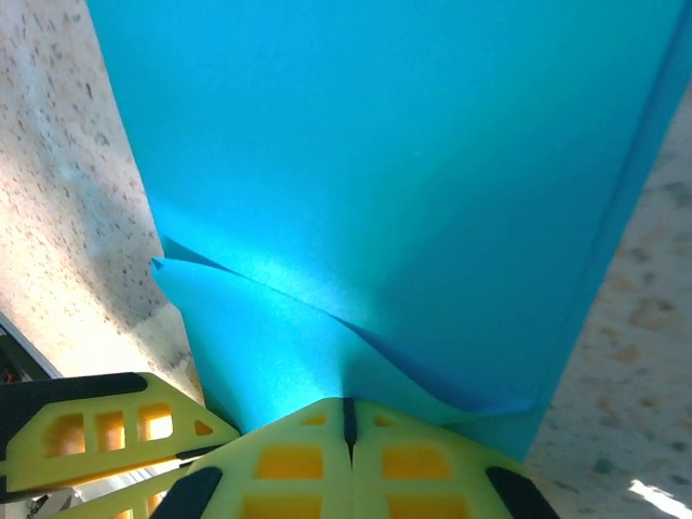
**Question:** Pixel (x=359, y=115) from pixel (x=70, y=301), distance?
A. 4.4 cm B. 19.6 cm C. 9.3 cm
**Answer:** B

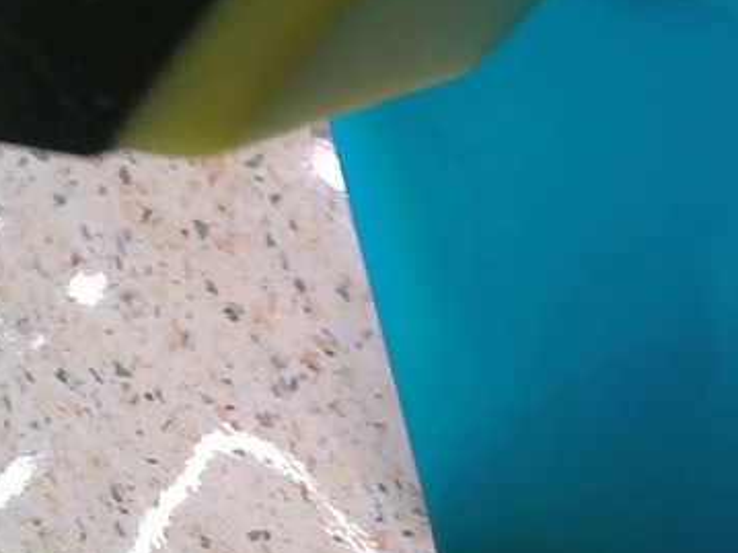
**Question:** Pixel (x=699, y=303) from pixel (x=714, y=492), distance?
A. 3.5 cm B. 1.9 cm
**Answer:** B

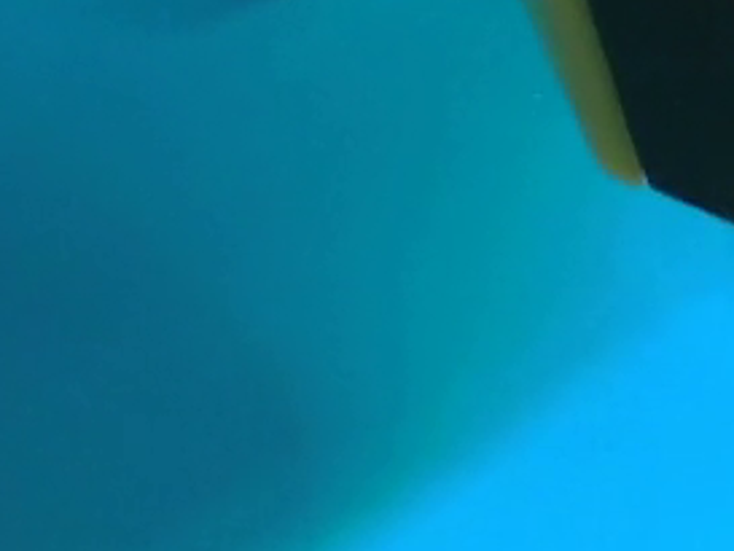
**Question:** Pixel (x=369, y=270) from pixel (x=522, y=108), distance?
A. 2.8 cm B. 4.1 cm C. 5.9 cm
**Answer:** A

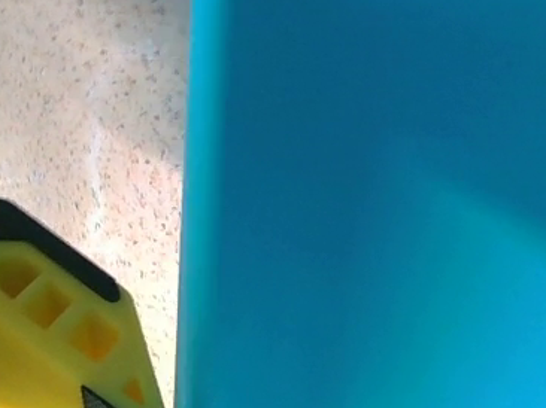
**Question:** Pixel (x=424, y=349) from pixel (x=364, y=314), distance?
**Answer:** 1.4 cm

